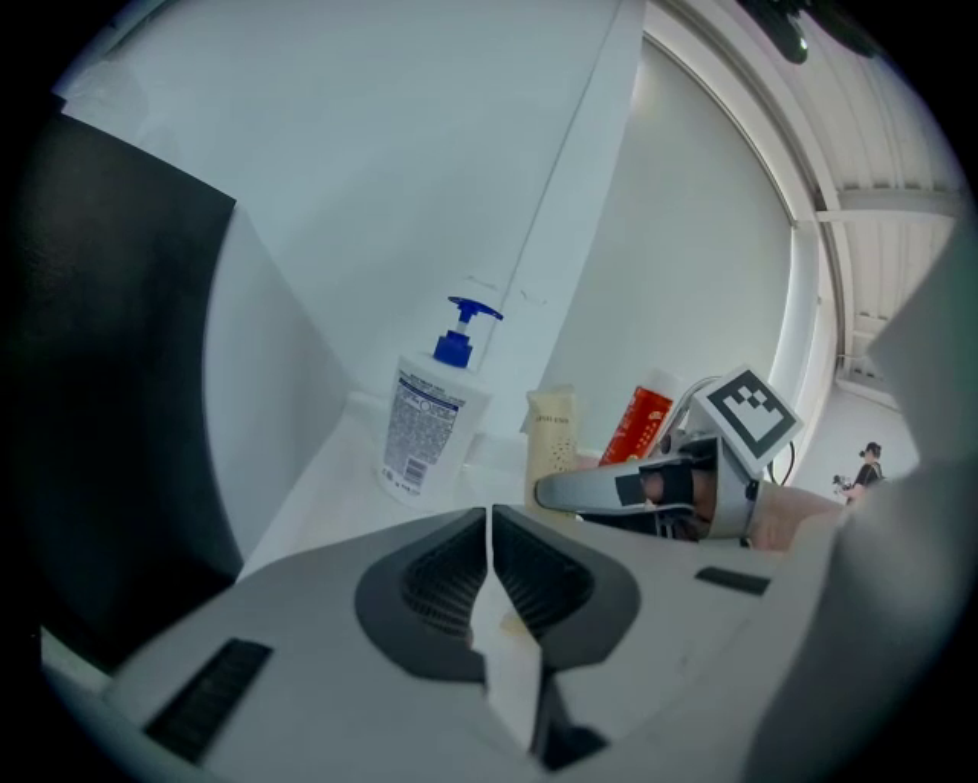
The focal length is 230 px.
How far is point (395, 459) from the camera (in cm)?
19.8
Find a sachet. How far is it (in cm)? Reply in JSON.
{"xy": [550, 433], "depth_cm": 19.2}
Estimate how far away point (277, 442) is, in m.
0.28
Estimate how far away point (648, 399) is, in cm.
28.3
